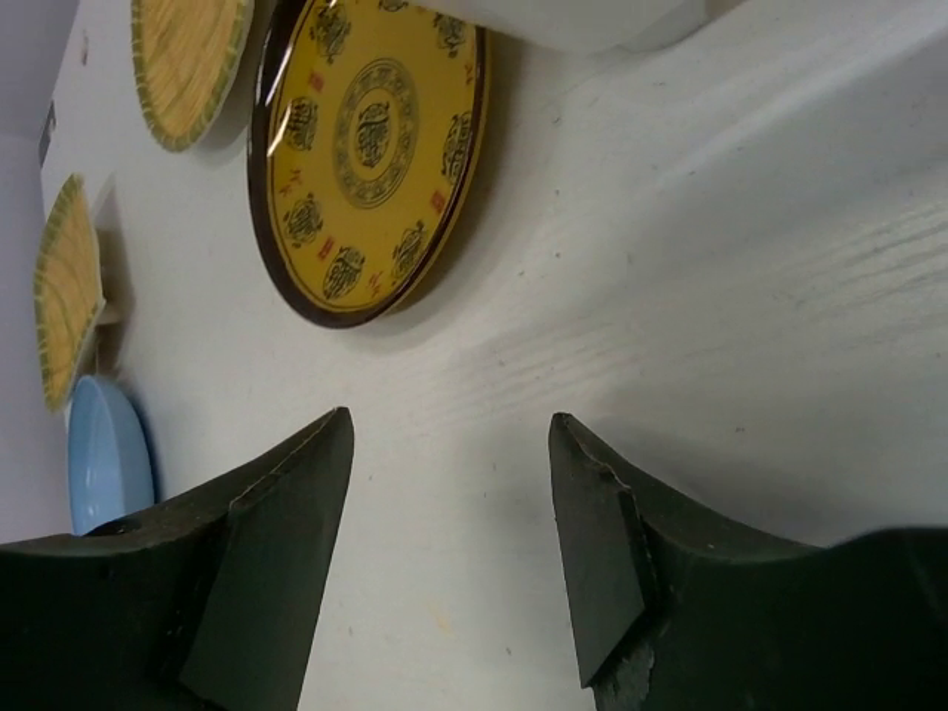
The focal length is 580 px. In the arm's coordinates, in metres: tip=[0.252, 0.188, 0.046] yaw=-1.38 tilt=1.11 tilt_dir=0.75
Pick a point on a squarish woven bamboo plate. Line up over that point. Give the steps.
Squarish woven bamboo plate: pixel (188, 43)
Where the gripper would land: (533, 419)
Error right in the image ≈ -0.247 m
Error up in the image ≈ 0.196 m
Image right, in the arm's axes = (cos(yaw), sin(yaw)) = (cos(-1.38), sin(-1.38)) = (0.190, -0.982)
Image up, in the arm's axes = (-sin(yaw), cos(yaw)) = (0.982, 0.190)
Move = error right × image right + error up × image up = -0.247 × (0.190, -0.982) + 0.196 × (0.982, 0.190) = (0.146, 0.280) m
Goal = tip + move = (0.252, 0.188) + (0.146, 0.280) = (0.398, 0.468) m
Length of the move = √(0.146² + 0.280²) = 0.316 m
Lined up before moving (within 0.02 m)? 0.316 ≥ 0.02, so no
